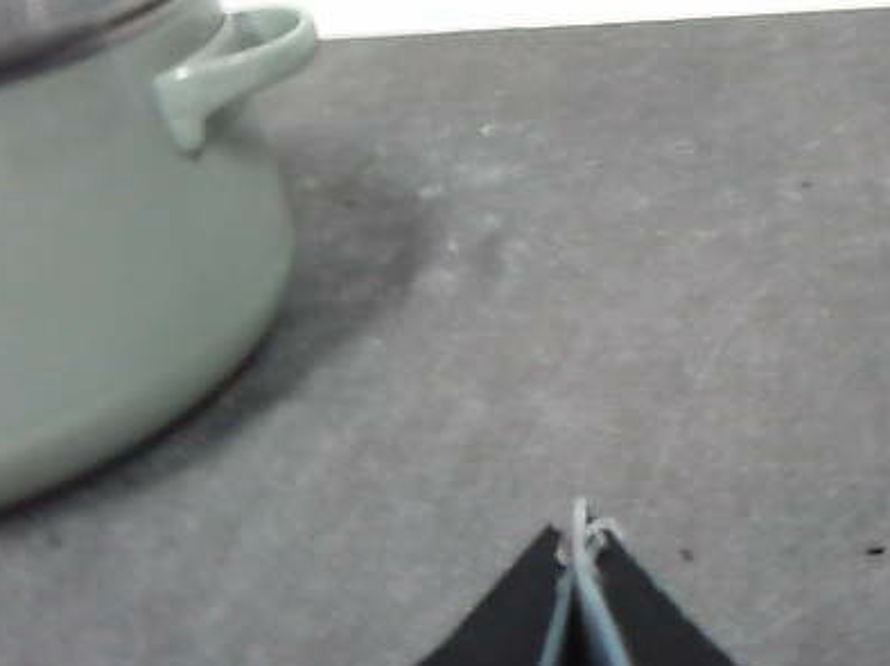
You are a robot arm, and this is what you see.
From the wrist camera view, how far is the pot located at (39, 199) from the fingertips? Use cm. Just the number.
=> 22.1
